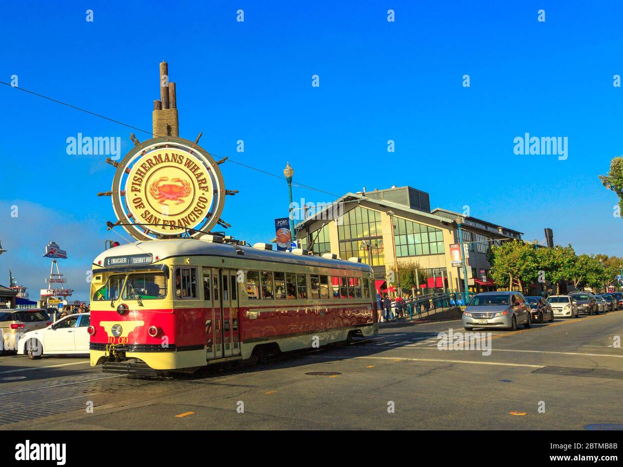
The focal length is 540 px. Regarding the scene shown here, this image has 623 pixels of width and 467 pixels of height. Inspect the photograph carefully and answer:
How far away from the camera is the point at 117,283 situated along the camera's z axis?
1200 centimetres

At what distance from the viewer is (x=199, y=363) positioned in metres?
11.7

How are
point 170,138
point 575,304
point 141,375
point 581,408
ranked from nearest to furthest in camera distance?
point 581,408
point 141,375
point 170,138
point 575,304

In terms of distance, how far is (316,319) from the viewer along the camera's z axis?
16.8m

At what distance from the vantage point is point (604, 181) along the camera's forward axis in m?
17.4

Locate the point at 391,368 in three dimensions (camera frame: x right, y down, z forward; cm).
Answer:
(189, 318, 1271)

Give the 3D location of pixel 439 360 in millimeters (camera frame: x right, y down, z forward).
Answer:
(3312, 3287, 13968)

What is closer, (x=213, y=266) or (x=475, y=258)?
(x=213, y=266)

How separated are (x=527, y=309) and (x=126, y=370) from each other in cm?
1961

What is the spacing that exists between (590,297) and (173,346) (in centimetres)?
3800

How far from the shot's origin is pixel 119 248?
12335mm

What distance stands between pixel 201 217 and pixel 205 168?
6.52 feet

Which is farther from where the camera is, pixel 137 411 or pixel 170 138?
pixel 170 138

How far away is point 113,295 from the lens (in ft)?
39.2

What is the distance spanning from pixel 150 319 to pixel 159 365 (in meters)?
0.99

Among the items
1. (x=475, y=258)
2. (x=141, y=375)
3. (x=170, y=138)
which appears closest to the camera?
(x=141, y=375)

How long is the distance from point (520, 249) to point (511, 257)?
5.04 feet

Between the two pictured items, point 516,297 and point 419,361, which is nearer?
point 419,361

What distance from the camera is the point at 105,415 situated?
8.07 metres

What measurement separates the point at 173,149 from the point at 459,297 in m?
31.7

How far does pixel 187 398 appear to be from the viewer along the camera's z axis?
931 cm

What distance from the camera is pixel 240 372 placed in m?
12.8
